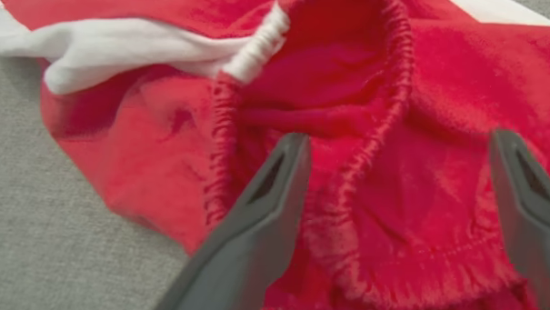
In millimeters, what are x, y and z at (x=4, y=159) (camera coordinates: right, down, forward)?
(-118, 1, 231)

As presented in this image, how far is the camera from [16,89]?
0.867ft

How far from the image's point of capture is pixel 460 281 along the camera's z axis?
110 mm

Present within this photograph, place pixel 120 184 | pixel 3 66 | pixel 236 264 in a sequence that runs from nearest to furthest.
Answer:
pixel 236 264 < pixel 120 184 < pixel 3 66

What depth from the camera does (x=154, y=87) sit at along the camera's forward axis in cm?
16.7

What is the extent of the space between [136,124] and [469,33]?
0.12m

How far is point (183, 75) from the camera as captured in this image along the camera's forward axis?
0.17 m

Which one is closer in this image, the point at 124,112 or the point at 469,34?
the point at 469,34

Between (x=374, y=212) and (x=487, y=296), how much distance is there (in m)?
0.04

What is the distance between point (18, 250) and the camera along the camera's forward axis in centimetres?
19.5

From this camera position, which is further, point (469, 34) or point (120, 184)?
point (120, 184)

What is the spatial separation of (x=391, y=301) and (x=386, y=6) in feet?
0.28

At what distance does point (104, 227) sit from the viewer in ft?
0.60

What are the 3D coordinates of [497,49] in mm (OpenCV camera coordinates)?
(69, -33, 128)

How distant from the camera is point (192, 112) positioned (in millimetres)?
154

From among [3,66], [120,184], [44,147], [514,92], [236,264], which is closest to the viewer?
[236,264]

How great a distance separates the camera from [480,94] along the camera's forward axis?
0.427 ft

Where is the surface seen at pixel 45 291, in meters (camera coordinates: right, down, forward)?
(-0.077, 0.046, 0.180)

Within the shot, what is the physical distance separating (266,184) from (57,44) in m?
0.13

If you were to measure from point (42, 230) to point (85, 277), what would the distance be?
3.4cm

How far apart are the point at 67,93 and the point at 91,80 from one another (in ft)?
0.04

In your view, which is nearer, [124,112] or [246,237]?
[246,237]

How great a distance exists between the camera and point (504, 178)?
3.33 inches
